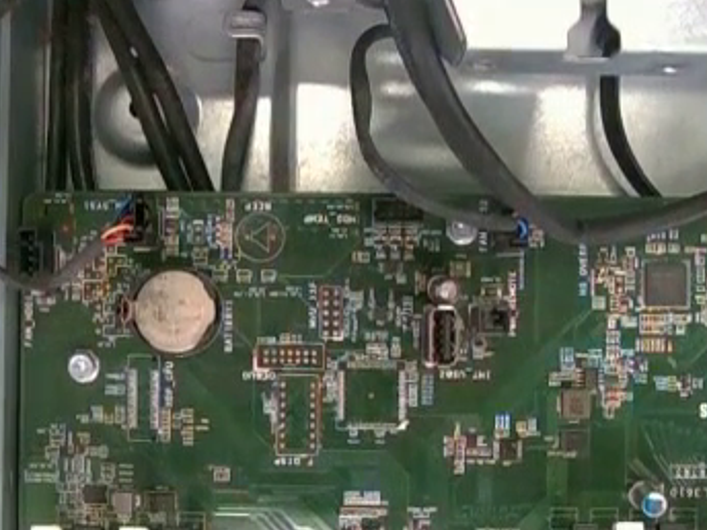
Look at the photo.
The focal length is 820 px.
Q: How far into the scene is the point at (95,97), counting from the camera?
(1) 317 mm (2) 156 mm (3) 223 mm (4) 452 mm
A: 3
Q: Of the point at (348,136) and the point at (132,226), which has the smaller depth?
(1) the point at (132,226) (2) the point at (348,136)
A: 1
Q: Which would the camera see as farther away: the point at (646,298) or the point at (531,25)?
(1) the point at (531,25) (2) the point at (646,298)
A: 2
